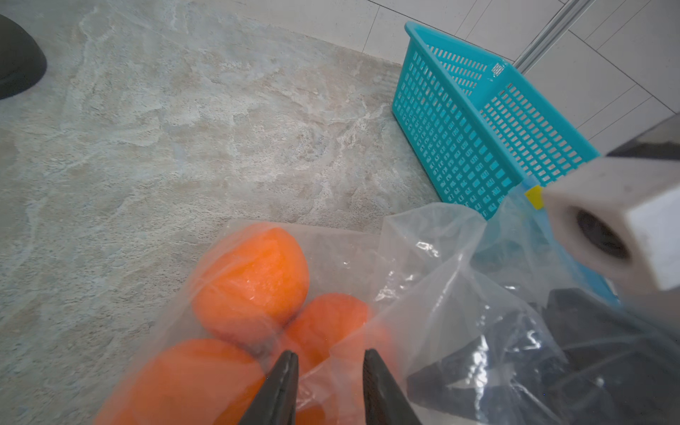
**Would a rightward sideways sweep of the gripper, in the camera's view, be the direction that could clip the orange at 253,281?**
No.

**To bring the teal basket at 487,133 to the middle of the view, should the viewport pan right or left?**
Right.

